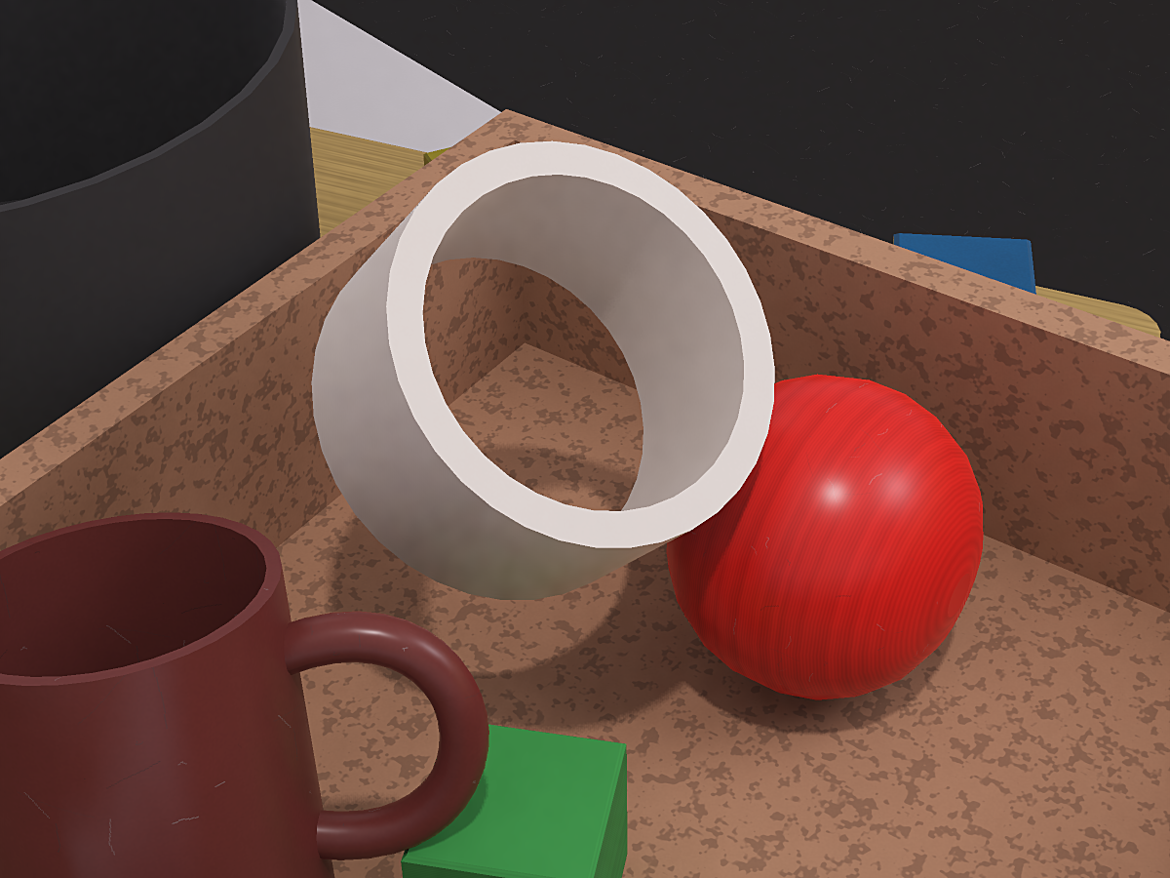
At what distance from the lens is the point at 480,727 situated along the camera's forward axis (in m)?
0.376

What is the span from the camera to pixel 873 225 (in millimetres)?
2327

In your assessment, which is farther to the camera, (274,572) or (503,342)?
(503,342)

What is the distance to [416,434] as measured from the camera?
383 mm

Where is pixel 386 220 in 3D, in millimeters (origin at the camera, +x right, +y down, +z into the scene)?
(-53, -59, 512)

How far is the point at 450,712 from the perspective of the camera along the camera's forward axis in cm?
37.3

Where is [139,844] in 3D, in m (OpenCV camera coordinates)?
(-0.082, 0.075, 0.352)

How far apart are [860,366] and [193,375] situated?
176 millimetres

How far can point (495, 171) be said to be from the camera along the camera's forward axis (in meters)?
0.407

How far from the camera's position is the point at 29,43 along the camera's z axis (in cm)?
62.3

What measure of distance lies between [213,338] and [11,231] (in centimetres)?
5.4

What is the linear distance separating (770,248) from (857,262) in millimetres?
26

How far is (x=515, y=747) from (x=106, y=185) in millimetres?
168

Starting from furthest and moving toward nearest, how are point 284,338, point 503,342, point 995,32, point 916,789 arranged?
point 995,32
point 503,342
point 284,338
point 916,789

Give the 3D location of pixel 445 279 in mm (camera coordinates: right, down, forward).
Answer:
(-40, -45, 540)

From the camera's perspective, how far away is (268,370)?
1.600 feet

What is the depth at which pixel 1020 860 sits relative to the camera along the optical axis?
433mm

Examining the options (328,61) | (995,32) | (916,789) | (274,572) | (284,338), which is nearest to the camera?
(274,572)

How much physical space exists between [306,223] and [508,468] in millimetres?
90

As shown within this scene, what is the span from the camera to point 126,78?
62.6 centimetres

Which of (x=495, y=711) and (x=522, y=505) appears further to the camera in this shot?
(x=495, y=711)

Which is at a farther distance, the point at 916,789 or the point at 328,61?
the point at 328,61

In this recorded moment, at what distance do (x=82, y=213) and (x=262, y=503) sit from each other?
0.094 meters
